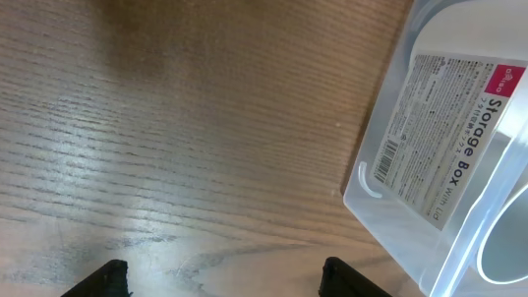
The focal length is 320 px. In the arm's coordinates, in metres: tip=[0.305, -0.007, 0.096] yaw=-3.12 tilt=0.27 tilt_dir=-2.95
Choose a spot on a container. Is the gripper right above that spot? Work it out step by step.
Container: pixel (437, 195)
Spot straight below the gripper: (172, 149)
Error right in the picture ≈ 0.108 m
Error up in the picture ≈ 0.000 m
Picture right, in the arm's axes = (cos(yaw), sin(yaw)) = (cos(-3.12), sin(-3.12)) = (-1.000, -0.022)
Picture up, in the arm's axes = (-sin(yaw), cos(yaw)) = (0.022, -1.000)
Move = error right × picture right + error up × picture up = 0.108 × (-1.000, -0.022) + 0.000 × (0.022, -1.000) = (-0.108, -0.002) m
New position = tip + move = (0.305, -0.007) + (-0.108, -0.002) = (0.197, -0.009) m
Distance to move = √((-0.108)² + (-0.002)²) = 0.108 m
Lined up (within 0.02 m)? 0.108 ≥ 0.02, so no
